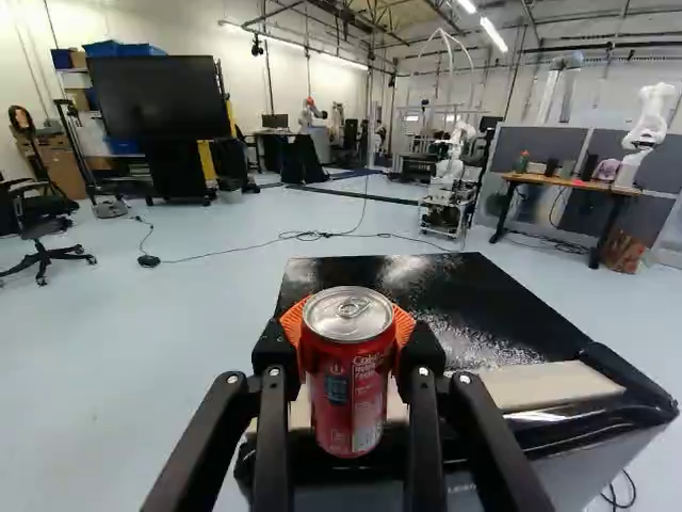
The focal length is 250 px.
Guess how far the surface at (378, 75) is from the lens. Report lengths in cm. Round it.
731 cm.
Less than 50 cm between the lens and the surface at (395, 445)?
Yes.
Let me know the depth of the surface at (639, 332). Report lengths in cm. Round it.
160 cm.
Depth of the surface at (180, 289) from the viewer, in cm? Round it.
184 cm.
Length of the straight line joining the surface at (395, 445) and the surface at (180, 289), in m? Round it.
2.05 m.
